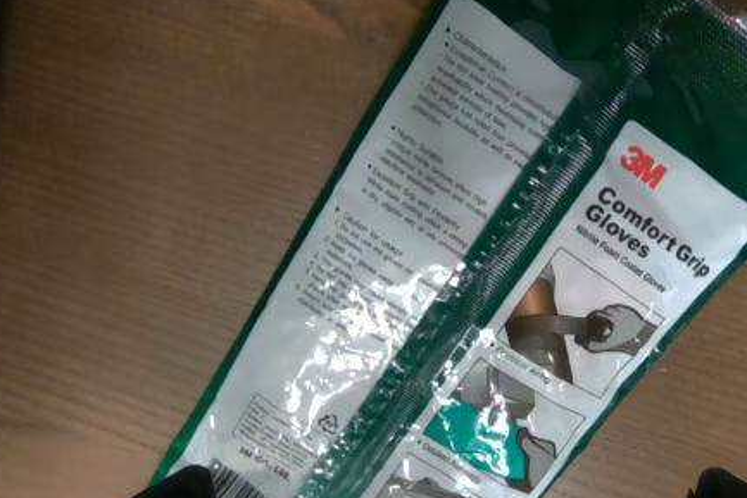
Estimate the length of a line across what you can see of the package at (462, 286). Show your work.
Real span: about 13.8 cm
Opposite edges: (333, 175), (608, 413)
Span in pixels = sqrt((608 - 333)^2 + (413 - 175)^2) = 364 px
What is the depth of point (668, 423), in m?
0.223
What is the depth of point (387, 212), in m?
0.201
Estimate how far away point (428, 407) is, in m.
0.219
